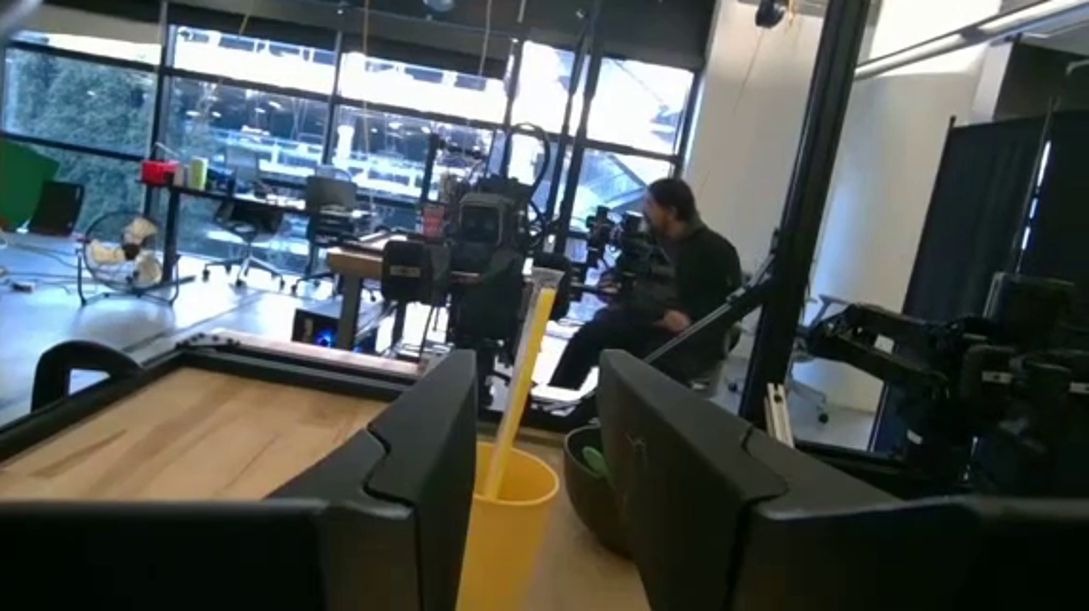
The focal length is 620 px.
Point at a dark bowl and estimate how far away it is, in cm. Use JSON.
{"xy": [592, 499], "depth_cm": 49.3}
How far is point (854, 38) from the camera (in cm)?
71.9
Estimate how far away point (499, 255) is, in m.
0.621
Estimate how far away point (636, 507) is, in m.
0.088
